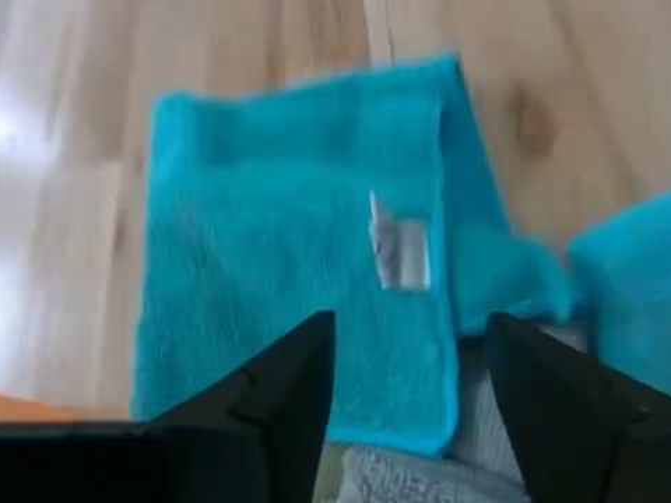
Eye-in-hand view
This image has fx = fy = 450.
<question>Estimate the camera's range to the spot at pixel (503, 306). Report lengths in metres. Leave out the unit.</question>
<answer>0.152</answer>
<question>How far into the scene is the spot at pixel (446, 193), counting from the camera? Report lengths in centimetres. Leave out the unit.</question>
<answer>17.1</answer>
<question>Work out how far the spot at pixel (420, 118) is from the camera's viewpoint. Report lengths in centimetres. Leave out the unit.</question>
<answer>18.1</answer>
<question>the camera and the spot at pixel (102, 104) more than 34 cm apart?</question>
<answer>No.</answer>
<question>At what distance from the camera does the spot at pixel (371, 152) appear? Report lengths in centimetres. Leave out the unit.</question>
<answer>18.4</answer>
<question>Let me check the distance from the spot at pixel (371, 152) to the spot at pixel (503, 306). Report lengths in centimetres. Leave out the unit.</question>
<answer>8.0</answer>
